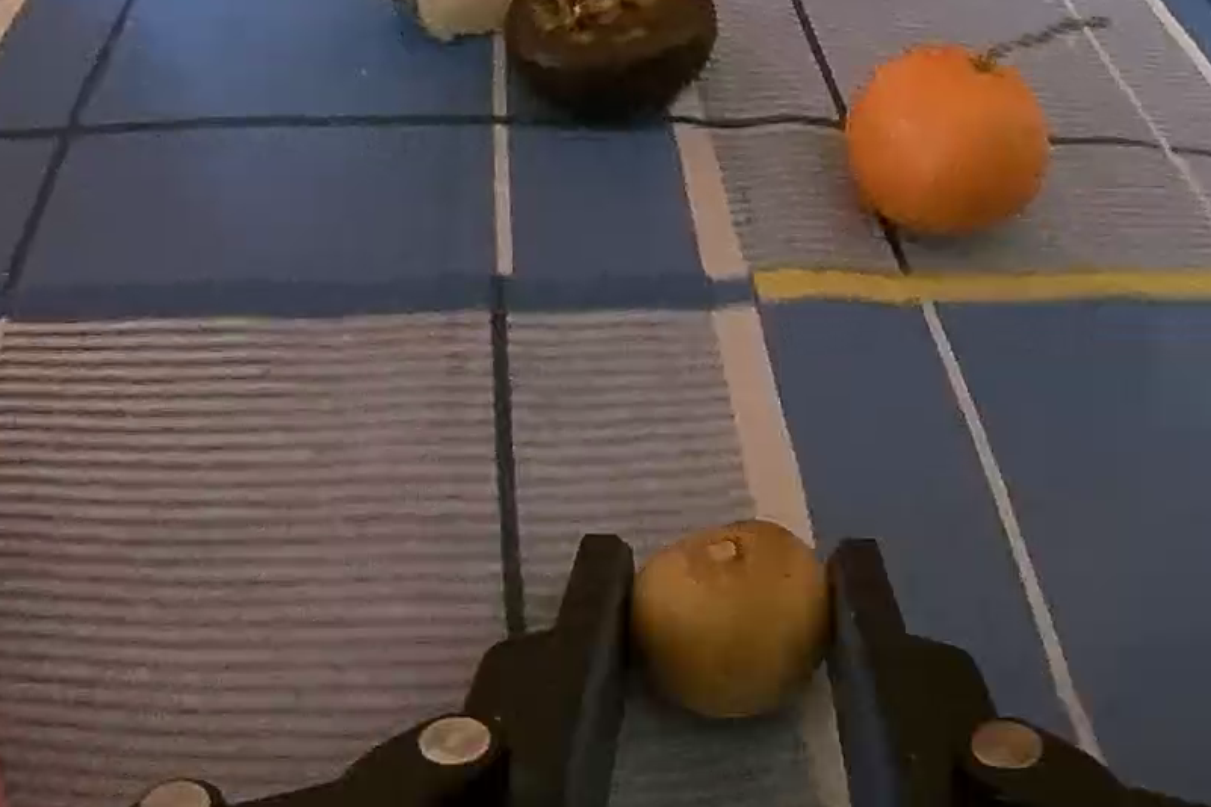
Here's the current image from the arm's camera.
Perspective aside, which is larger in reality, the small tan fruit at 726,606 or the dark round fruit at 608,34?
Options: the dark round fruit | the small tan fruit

the dark round fruit

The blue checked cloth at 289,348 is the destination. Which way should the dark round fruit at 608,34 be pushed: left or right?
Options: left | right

left

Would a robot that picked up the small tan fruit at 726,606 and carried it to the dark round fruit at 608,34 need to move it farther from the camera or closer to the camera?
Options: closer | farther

farther

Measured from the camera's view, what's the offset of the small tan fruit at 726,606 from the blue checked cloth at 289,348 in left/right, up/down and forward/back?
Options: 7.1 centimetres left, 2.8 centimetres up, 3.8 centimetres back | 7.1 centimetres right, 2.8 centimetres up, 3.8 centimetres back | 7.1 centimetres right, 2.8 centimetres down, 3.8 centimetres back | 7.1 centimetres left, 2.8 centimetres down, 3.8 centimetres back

7.1 centimetres right, 2.8 centimetres down, 3.8 centimetres back

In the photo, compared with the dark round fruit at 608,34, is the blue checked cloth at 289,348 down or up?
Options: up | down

down

